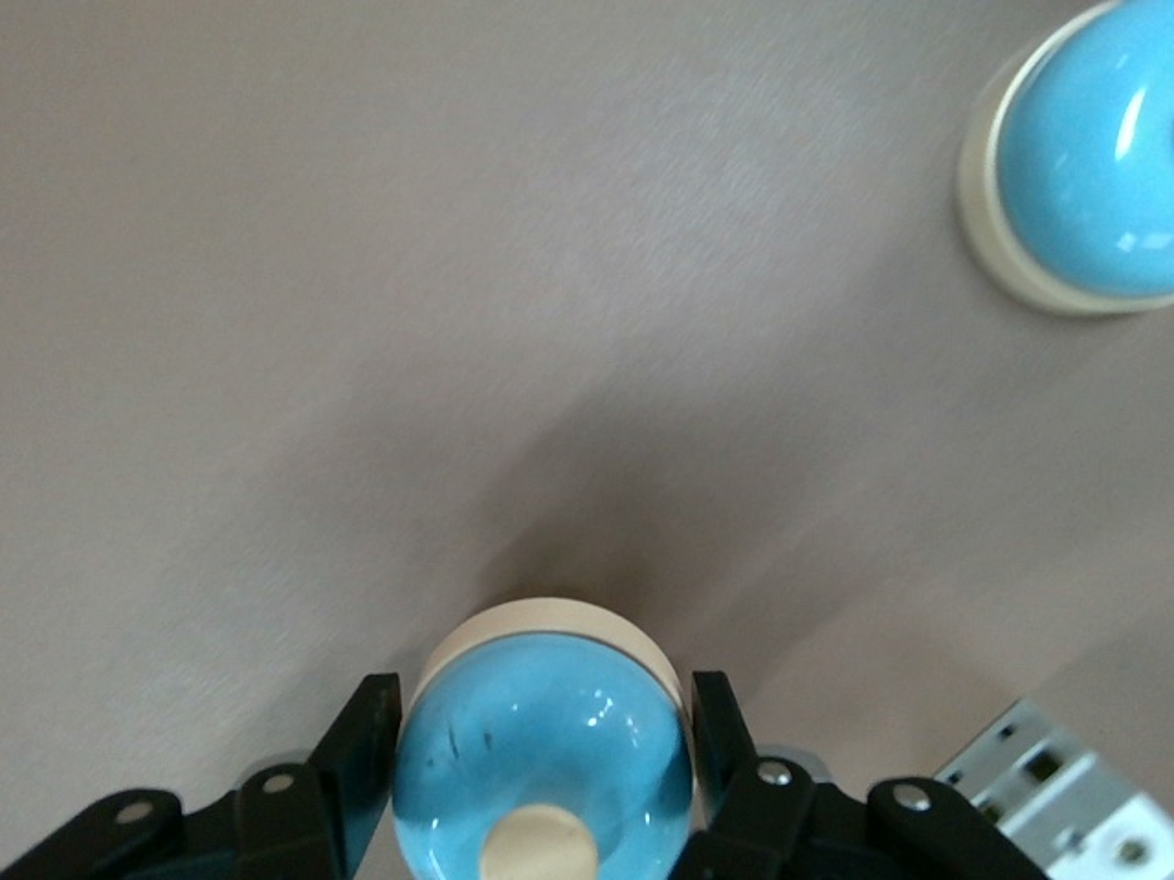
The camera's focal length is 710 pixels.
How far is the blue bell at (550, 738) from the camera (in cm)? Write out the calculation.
Physical size ≈ 5.4 cm
Endpoints: (400, 738), (688, 738)
Apparent size = 688 - 400 = 288 px
Distance from the camera = focal length * physical size / apparent size = 710 * 5.4 / 288 = 13.3 cm
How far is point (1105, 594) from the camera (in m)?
0.176
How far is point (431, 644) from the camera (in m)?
0.182
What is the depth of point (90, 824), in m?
0.101
